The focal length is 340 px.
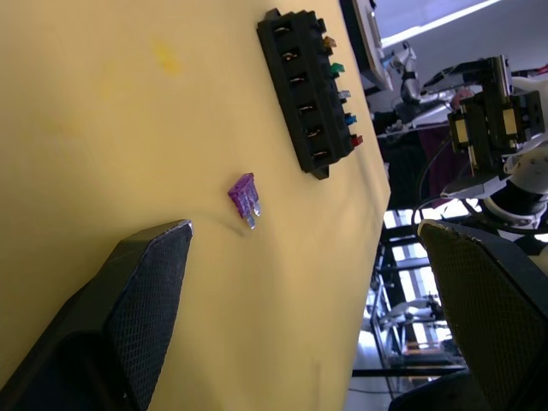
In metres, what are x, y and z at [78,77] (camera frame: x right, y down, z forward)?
(-0.046, -0.029, 0.079)

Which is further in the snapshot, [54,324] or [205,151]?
[205,151]

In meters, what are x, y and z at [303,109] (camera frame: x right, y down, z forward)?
(0.019, -0.057, 0.208)

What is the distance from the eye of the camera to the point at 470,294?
0.244 ft

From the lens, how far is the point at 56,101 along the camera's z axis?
0.073 metres

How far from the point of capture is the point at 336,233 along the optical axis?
0.249 metres

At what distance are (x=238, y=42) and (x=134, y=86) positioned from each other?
0.297 feet

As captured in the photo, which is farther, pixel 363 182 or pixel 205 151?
pixel 363 182

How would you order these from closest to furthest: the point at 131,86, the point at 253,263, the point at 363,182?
the point at 131,86
the point at 253,263
the point at 363,182

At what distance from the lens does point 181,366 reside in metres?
0.085

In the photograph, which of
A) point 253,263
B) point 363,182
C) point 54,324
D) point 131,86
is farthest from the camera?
point 363,182

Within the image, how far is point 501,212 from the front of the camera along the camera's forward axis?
15.21 inches

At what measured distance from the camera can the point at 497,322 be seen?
0.065 metres

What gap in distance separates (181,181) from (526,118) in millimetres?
249

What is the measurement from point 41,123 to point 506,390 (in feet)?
0.347

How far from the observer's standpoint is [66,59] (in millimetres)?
78

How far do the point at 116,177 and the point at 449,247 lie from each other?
0.278 ft

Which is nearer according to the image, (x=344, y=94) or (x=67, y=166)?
(x=67, y=166)

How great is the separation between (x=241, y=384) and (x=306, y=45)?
17.7 cm

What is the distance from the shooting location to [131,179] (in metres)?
0.086

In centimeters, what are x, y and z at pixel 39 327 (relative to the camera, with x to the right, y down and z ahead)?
(-4.3, 2.3, 6.2)

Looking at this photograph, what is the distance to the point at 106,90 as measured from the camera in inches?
3.37

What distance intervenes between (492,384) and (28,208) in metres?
0.098
